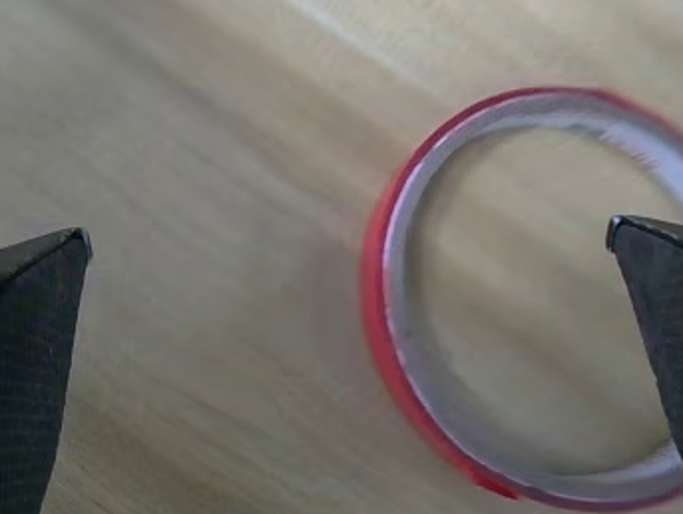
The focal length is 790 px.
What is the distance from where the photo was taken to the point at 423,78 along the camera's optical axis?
17.5 centimetres

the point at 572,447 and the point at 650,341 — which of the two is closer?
the point at 650,341

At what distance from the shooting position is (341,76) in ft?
0.560

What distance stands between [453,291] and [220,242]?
1.93 inches

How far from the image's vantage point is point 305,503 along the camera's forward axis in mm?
154

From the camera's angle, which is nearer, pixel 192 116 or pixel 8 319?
pixel 8 319

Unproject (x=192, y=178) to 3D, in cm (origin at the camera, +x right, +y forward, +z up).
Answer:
(-3.1, 16.0, 1.6)

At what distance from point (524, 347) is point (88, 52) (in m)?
0.110

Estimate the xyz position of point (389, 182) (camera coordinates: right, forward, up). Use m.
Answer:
(0.010, 0.166, 0.016)

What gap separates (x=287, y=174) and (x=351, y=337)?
0.036 m

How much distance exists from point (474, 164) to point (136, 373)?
8.3 cm

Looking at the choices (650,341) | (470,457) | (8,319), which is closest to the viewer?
(8,319)

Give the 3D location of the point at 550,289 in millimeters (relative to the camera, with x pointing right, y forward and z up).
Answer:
(44, 171, -7)

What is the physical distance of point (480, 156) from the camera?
0.567ft

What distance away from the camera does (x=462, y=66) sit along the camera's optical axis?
17.7cm

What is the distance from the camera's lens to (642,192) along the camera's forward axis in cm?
18.0

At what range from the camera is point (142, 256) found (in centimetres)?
15.5

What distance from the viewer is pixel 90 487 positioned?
14.6 cm

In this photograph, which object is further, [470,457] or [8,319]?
[470,457]

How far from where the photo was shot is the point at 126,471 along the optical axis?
14.8cm

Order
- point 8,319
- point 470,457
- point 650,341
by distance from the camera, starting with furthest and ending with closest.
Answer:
point 470,457 > point 650,341 > point 8,319

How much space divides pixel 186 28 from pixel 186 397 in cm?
7.7
